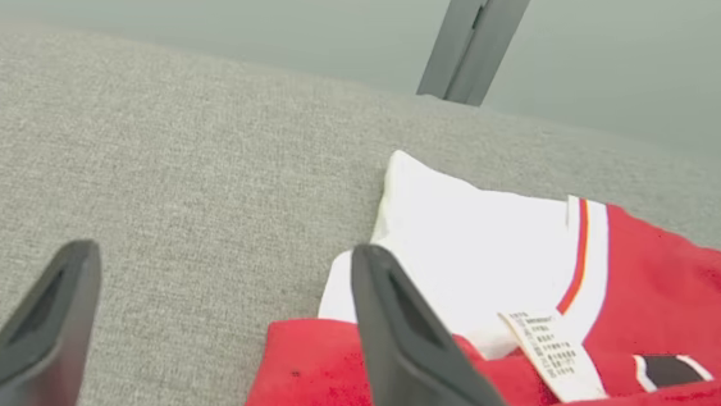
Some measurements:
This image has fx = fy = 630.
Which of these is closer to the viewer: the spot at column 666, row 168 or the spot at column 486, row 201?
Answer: the spot at column 486, row 201
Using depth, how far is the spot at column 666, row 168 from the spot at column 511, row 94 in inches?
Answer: 13.7 in
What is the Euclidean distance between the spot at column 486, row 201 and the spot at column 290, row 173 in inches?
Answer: 3.4 in
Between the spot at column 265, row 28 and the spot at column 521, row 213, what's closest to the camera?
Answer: the spot at column 521, row 213
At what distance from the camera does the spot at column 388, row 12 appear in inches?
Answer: 26.1 in
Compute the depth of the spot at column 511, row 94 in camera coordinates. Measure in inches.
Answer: 29.0 in
